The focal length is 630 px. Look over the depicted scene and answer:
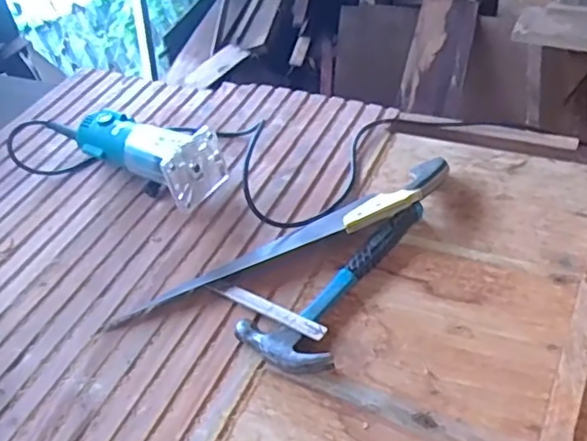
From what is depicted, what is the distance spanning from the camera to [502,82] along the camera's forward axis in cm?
232.5

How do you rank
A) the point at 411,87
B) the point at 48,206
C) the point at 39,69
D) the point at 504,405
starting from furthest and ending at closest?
the point at 411,87
the point at 39,69
the point at 48,206
the point at 504,405

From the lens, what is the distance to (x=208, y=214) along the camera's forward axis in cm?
81.4

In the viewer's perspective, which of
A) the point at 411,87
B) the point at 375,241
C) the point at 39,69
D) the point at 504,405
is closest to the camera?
the point at 504,405

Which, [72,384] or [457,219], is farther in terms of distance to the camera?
[457,219]

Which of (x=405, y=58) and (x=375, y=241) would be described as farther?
(x=405, y=58)

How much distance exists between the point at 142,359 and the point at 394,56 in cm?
183.7

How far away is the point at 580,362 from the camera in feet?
1.95

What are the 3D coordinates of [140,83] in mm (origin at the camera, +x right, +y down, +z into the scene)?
(-271, -242, 1105)

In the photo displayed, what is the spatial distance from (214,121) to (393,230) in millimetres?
386

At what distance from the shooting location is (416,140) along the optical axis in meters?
0.88

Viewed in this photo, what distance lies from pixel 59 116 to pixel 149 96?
0.15 meters

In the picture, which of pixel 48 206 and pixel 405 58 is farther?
pixel 405 58

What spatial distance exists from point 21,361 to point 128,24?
213.1cm

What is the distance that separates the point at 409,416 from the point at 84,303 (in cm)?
39.3

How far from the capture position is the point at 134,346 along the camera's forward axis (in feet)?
2.23

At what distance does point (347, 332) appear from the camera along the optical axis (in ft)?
2.15

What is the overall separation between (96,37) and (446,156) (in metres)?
2.21

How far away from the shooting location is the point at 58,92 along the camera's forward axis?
1.11 meters

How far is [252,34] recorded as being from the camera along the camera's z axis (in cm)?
245.3

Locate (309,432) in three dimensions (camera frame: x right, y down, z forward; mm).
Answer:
(15, 197, 580)

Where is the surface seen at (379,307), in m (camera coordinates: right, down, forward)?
(0.093, 0.094, 0.674)

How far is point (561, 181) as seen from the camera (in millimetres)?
787
